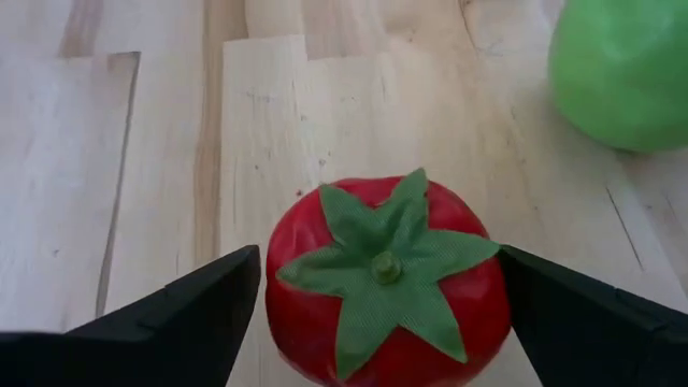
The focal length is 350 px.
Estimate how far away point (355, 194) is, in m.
0.087
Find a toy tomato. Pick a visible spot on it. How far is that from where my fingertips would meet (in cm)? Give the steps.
Where the fingertips would meet: at (379, 257), depth ≈ 11.0 cm
Toy tomato: at (385, 296), depth ≈ 7.5 cm
Forward = object depth − fingertip depth = 7.5 − 11.0 = -3.5 cm
Right of the fingertips ≈ -0.2 cm
Down from the fingertips ≈ 0.2 cm
Distance = √(forward² + right² + down²) = √((-3.5)² + (-0.2)² + 0.2²) = 3.5 cm
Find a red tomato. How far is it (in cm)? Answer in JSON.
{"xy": [406, 364], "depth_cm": 7.2}
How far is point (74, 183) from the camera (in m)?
0.152
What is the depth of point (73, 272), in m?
0.137
